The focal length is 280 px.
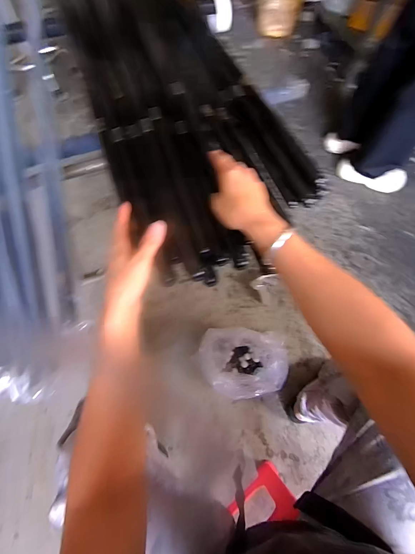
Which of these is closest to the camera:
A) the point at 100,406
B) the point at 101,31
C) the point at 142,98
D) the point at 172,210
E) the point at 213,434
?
the point at 100,406

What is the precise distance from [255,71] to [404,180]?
3.972 feet

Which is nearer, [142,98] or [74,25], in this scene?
[142,98]

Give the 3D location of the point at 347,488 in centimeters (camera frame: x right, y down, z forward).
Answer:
(22.4, 33.6, 45.1)

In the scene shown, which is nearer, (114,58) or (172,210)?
(172,210)

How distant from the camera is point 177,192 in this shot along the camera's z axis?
0.434 metres

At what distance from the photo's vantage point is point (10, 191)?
1.562 feet

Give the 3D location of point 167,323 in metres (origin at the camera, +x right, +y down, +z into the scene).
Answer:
(-0.131, 0.152, 0.930)

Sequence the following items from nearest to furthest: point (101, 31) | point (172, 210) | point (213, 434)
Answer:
point (172, 210), point (101, 31), point (213, 434)

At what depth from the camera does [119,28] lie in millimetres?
645

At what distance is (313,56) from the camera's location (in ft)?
4.879

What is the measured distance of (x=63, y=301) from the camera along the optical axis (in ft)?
1.323

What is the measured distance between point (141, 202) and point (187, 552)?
0.494 meters

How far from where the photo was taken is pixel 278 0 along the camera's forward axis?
151.7cm

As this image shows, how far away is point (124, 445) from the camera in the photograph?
0.315 m

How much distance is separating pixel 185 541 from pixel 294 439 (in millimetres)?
538

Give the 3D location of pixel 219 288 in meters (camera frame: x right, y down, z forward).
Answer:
(0.044, 0.041, 1.002)

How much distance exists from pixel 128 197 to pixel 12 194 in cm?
19.7

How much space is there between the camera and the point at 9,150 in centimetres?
51.9

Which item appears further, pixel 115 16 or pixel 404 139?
pixel 404 139

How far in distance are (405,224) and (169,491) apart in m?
1.339

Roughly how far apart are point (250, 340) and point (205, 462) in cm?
35.5

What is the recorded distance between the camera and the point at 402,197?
1197 millimetres
